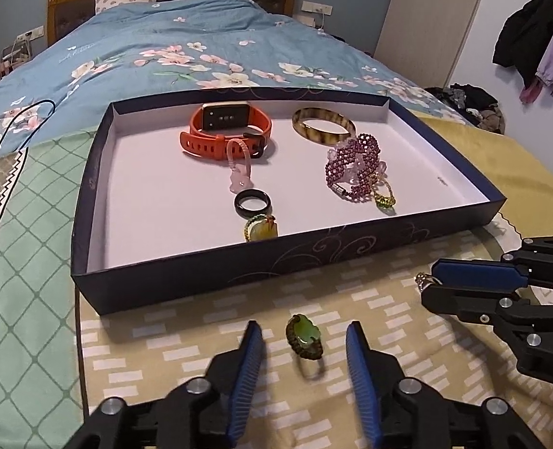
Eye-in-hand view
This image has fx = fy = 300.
Can you tell me whether the patterned cloth seen at 301,437 or the spot at 229,292 is closer to the camera?
Answer: the patterned cloth seen at 301,437
From where this photo was taken, how far away is the blue floral duvet seen at 166,42?
Answer: 699 millimetres
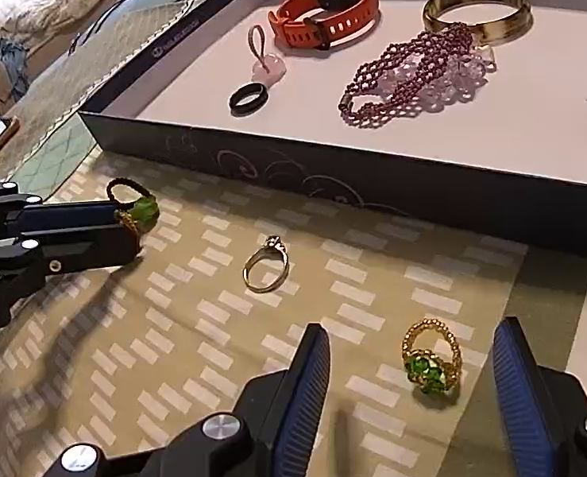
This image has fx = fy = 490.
Can you tell me whether the tray seen at 407,182 or the green pendant seen at 138,210 is closer to the camera?
Answer: the tray
From where this photo was taken, how far away is the spot at 46,232?
Answer: 191 millimetres
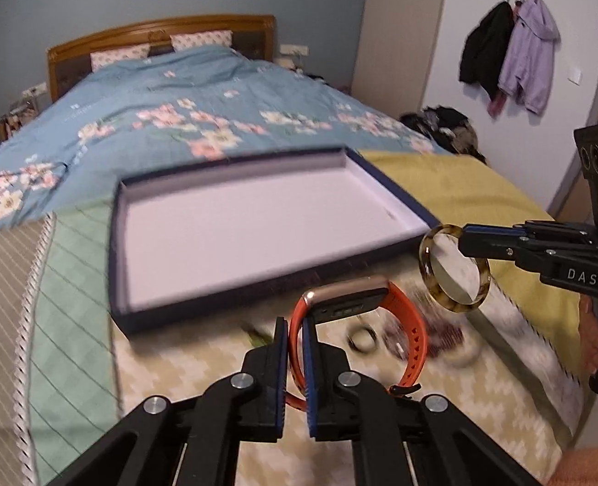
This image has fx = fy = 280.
Can you tell me whether the spot at 266,265 or the bedspread seen at 145,366 is closer to the camera?
Answer: the bedspread seen at 145,366
From where this photo was taken, how far away is the spot at 149,323?
Answer: 169 millimetres
